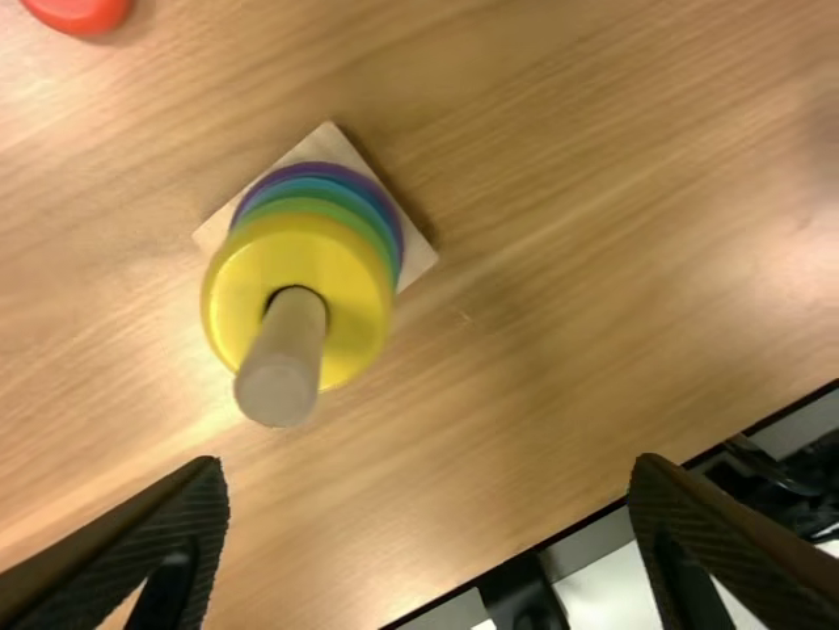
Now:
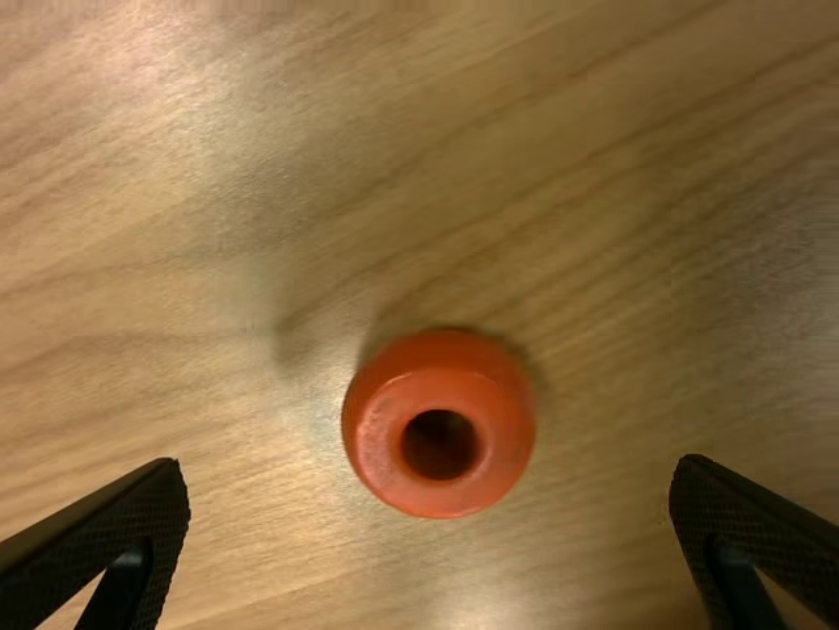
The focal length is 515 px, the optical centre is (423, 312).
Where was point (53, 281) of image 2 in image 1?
out of view
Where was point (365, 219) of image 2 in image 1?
out of view
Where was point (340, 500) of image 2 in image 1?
[32, 60]
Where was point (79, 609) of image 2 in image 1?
on the gripper
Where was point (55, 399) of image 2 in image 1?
out of view
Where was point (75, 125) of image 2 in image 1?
out of view
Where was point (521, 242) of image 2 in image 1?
out of view
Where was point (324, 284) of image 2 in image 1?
out of view
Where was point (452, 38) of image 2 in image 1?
out of view
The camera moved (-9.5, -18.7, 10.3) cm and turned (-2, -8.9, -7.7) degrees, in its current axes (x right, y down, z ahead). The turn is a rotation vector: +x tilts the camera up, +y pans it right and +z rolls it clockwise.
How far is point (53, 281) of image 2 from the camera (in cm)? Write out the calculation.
Match in image 1: out of view, so can't triangulate
Estimated depth ≈ 11.8 cm
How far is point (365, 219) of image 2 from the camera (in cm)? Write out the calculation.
Match in image 1: out of view, so can't triangulate
Estimated depth ≈ 11.2 cm
